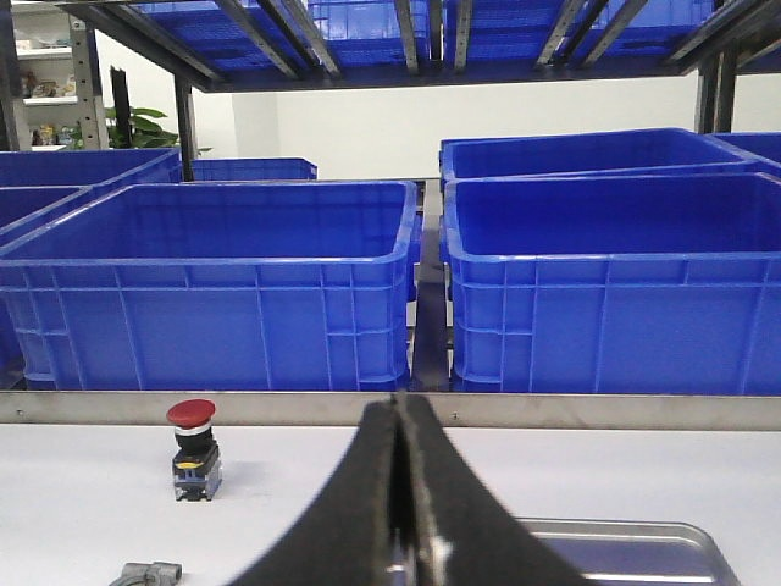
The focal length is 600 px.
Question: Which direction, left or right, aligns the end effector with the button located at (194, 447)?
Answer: Left.

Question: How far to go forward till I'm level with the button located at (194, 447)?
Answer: 31.3 cm.

